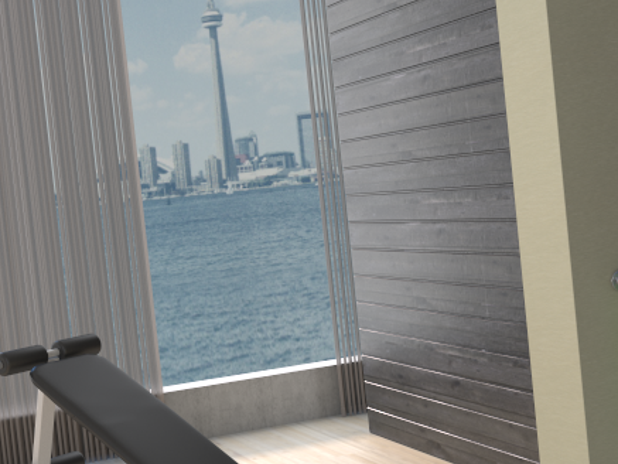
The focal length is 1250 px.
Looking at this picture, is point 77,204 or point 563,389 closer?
point 563,389

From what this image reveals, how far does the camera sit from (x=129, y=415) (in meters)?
4.22

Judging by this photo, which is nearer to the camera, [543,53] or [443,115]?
[543,53]

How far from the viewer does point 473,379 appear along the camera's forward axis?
16.2ft

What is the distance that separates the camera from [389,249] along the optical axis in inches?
218

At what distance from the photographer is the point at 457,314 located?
16.4 feet

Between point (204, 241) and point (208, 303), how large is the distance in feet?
5.89

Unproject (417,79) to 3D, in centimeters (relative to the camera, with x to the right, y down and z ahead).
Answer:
(44, -62, 509)

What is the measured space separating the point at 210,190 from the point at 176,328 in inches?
163

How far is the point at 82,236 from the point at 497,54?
237 centimetres

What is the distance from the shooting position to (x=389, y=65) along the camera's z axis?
5.32 metres

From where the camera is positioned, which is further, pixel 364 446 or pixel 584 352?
pixel 364 446

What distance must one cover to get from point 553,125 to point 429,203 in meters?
2.52

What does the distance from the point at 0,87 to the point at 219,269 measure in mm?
30243

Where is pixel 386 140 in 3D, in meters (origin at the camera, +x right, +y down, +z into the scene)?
(0.34, -0.39, 5.43)

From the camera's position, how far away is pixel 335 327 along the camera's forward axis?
640 centimetres

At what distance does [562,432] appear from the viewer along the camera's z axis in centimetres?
271

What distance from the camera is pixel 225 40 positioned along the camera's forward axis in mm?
35572

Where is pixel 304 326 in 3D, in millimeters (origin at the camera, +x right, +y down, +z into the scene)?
(-123, 2680, 35711)

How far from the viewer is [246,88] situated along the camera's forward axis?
1400 inches

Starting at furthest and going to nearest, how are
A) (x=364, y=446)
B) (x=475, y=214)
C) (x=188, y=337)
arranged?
(x=188, y=337)
(x=364, y=446)
(x=475, y=214)

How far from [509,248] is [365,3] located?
148 cm

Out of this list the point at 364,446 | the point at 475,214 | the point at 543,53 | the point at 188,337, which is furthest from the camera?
the point at 188,337
